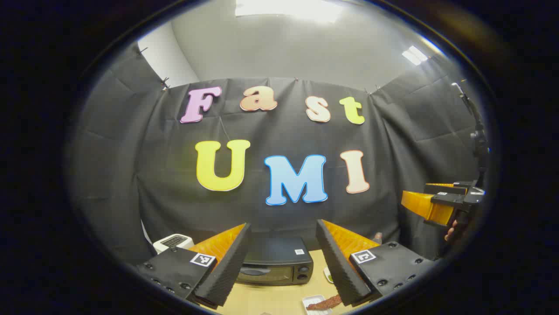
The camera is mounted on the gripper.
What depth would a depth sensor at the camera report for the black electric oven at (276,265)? approx. 34.3cm
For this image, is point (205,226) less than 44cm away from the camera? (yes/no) no
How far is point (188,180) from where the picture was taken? approx. 70.5cm
